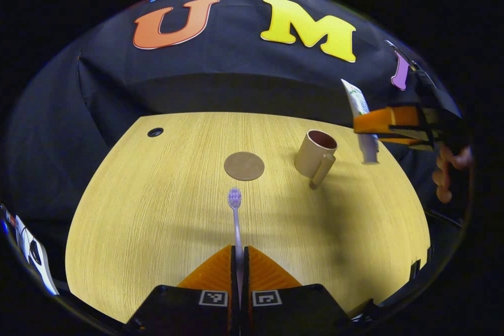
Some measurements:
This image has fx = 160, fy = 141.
Estimate the flat round brown coaster at (x=243, y=165)'s real width, not how big it looks in the image. Answer in a sentence.
The width across the flat round brown coaster at (x=243, y=165) works out to 9.1 centimeters.
depth from camera for the pale wood-grain desktop at (x=162, y=225)
Answer in a sentence.
The camera sees the pale wood-grain desktop at (x=162, y=225) at a depth of 25.5 centimeters.
